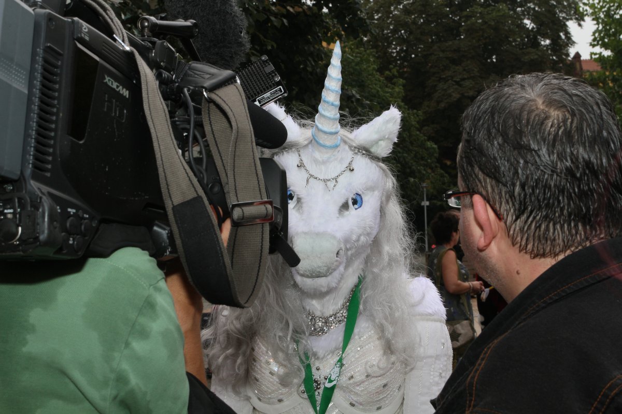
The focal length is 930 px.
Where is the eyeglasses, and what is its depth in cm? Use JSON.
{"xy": [457, 203], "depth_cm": 134.2}
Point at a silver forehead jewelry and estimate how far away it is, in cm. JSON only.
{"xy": [323, 179], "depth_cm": 173.7}
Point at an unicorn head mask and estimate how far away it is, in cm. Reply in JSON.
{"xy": [335, 191], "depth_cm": 172.7}
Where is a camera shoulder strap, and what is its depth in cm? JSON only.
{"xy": [194, 204], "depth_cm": 109.9}
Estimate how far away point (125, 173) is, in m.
1.071
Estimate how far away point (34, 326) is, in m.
1.046
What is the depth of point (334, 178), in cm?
173.7
